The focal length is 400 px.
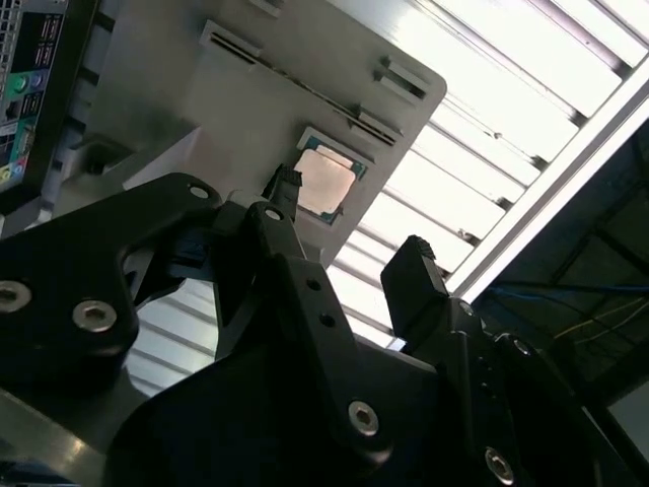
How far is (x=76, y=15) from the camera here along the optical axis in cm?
25.4

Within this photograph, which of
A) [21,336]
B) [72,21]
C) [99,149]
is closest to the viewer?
[21,336]

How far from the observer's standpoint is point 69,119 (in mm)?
295

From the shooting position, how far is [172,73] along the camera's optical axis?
0.912 ft

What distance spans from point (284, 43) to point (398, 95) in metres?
0.086

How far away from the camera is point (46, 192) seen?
324mm

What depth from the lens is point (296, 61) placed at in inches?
10.76

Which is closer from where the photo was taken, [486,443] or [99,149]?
[486,443]

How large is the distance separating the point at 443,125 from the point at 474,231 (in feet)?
0.317

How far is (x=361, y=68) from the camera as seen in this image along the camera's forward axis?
275mm

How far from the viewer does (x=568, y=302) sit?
1.326m

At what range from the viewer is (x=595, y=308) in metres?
1.343

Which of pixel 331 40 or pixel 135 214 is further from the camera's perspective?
pixel 331 40

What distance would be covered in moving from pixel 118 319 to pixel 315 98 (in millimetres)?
249

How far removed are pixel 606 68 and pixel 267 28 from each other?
0.782 ft

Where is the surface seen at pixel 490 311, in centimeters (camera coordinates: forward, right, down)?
(134.8, 56.4, 24.0)

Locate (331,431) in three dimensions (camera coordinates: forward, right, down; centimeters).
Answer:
(6.0, 0.1, 2.9)

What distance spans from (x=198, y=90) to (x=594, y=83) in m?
0.283

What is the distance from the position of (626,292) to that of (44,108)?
1579mm

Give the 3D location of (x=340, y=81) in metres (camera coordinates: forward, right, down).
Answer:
(0.279, 0.012, -0.111)

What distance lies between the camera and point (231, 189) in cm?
31.8

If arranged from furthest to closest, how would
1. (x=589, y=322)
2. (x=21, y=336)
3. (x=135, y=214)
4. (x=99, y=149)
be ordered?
(x=589, y=322) > (x=99, y=149) > (x=135, y=214) > (x=21, y=336)

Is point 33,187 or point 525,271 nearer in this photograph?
point 33,187
